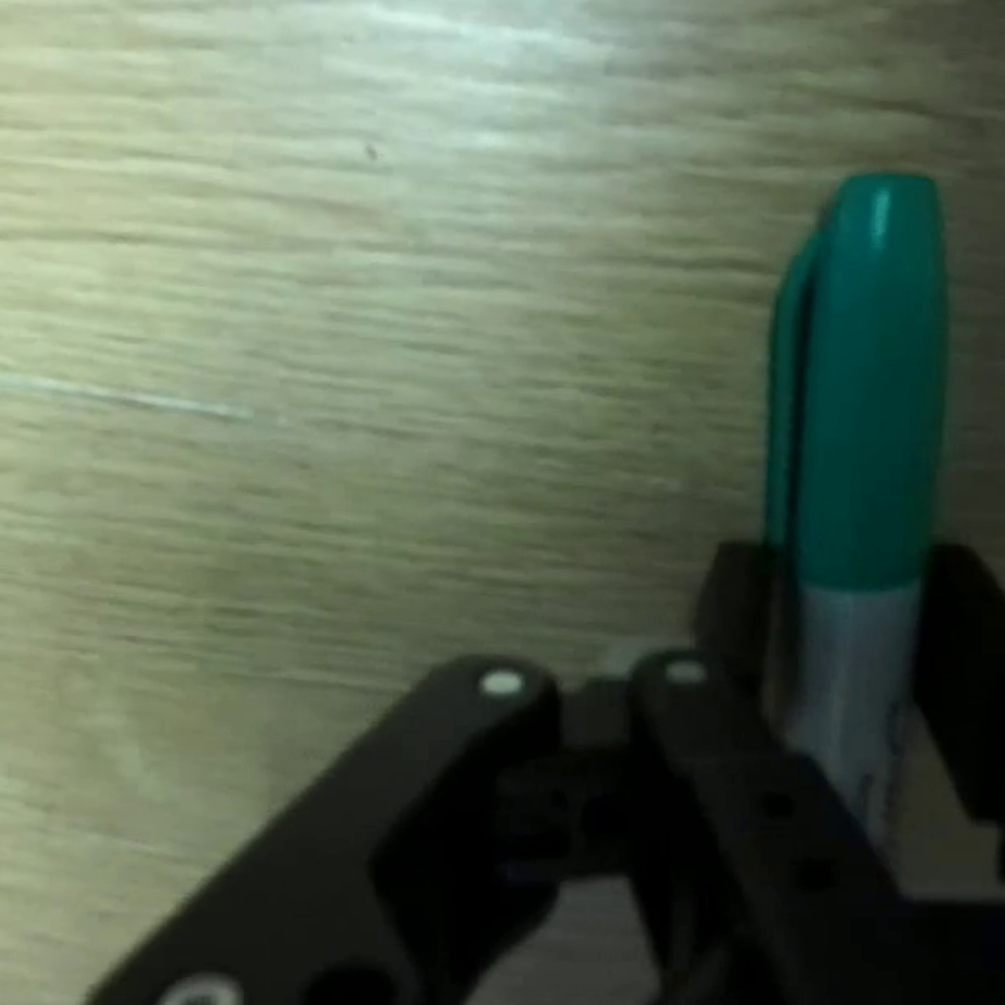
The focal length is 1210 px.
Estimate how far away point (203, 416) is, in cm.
16.6
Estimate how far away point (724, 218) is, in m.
0.16
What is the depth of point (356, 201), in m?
0.16
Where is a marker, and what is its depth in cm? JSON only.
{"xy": [860, 297], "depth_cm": 14.7}
